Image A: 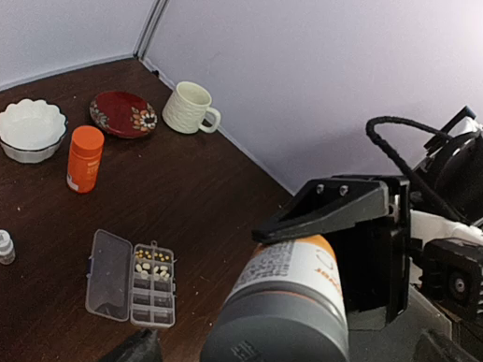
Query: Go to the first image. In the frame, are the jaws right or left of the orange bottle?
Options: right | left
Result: right
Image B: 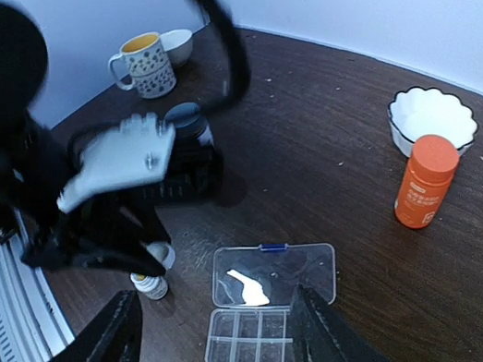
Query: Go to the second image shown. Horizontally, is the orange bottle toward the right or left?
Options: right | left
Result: right
